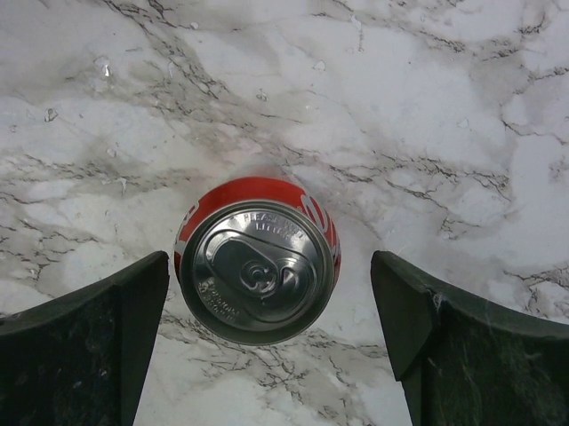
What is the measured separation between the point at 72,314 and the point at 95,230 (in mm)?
166

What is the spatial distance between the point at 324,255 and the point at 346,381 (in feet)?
0.60

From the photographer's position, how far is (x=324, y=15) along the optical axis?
21.3cm

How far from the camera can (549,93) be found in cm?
23.0

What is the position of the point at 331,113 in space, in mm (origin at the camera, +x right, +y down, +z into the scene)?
(29, -65, 224)

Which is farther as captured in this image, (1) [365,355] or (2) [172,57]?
(1) [365,355]

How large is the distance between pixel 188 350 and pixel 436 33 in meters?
0.27

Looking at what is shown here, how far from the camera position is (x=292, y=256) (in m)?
0.12

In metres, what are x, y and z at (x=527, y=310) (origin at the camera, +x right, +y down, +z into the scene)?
(0.182, 0.072, 0.261)

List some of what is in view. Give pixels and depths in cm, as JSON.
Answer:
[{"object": "red metal can", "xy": [256, 276], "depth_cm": 12.0}]

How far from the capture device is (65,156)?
0.22m

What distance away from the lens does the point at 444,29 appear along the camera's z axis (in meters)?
0.22

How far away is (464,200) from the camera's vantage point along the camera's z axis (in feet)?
0.79

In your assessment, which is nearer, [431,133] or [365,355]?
[431,133]

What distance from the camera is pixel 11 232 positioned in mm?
226

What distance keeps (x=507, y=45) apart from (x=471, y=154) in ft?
0.23

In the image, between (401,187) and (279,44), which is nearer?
(279,44)

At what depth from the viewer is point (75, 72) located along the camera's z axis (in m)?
0.21
